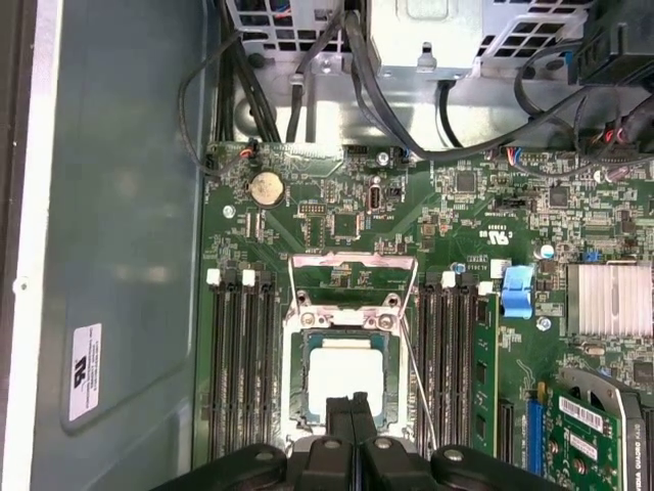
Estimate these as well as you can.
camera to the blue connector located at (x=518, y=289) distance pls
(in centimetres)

Depth: 24.3cm.

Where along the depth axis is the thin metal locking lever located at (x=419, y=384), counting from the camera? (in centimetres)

Its depth is about 23.5cm.

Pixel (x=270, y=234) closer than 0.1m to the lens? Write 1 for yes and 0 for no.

0

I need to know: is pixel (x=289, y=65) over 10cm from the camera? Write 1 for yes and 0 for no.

1

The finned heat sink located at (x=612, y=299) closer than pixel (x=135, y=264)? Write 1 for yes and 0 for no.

0

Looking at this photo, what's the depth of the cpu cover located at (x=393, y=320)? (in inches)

Estimated at 9.5in.

